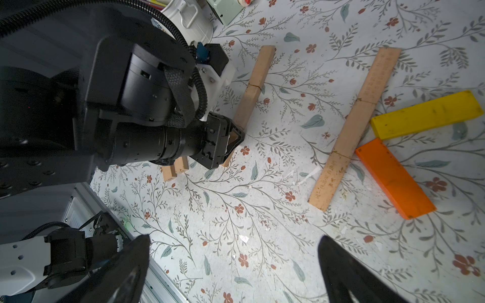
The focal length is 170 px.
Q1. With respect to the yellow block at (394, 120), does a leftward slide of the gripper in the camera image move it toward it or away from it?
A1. away from it

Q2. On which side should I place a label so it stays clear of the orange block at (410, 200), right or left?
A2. left

